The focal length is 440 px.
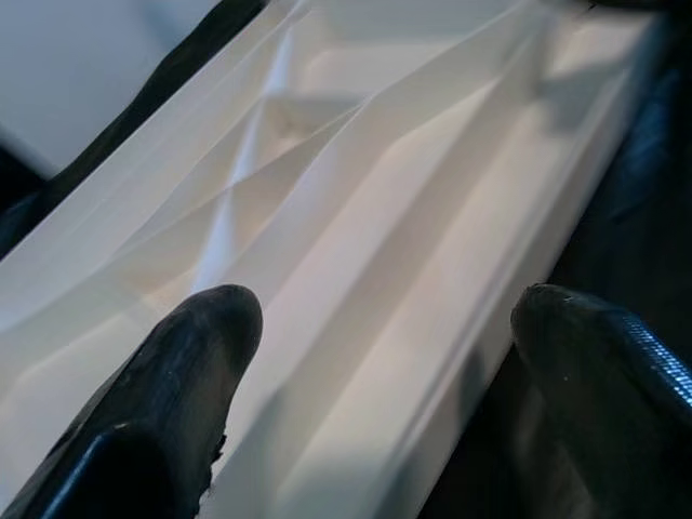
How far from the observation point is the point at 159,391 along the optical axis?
0.06 meters

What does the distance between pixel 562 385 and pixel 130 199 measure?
24.5 centimetres

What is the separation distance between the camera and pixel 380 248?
0.503 feet

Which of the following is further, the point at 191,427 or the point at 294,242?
the point at 294,242

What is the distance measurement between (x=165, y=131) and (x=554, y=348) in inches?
10.27

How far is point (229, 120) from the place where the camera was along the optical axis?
26.6 cm

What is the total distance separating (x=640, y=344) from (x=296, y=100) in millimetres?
233

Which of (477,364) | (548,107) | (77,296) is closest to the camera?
(477,364)

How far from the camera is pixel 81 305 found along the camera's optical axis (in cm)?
21.1

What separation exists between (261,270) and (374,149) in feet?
0.24

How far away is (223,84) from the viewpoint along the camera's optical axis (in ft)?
0.93

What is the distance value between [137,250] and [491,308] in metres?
0.16

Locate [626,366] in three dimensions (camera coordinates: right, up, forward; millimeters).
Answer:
(41, -16, 66)

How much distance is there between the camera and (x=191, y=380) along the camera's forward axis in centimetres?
6.9

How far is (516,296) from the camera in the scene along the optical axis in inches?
5.11

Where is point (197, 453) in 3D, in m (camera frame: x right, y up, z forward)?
(-0.025, -0.031, 0.071)

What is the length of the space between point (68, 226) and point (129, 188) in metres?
0.04

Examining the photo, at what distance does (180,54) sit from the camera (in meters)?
0.45

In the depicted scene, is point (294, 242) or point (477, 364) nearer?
point (477, 364)

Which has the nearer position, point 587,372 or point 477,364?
point 587,372

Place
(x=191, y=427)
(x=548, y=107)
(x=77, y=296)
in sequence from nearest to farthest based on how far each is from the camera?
(x=191, y=427), (x=548, y=107), (x=77, y=296)

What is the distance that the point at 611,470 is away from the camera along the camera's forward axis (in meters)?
0.07

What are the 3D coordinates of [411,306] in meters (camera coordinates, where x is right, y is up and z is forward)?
(0.019, -0.015, 0.136)
